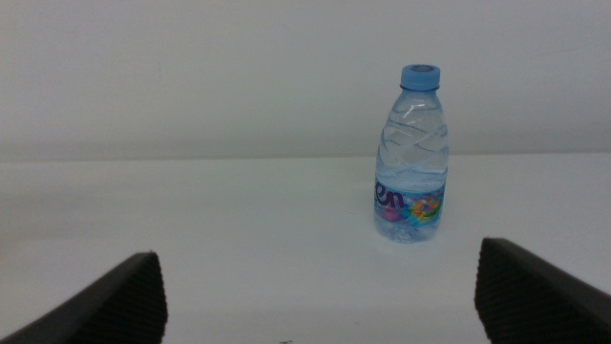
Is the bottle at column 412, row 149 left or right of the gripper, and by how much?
right 8.7 centimeters
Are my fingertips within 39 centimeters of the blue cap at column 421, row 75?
yes
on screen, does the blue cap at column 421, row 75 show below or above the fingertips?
above
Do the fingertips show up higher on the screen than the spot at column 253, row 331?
yes
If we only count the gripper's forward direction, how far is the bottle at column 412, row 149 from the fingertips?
approx. 25.7 centimeters
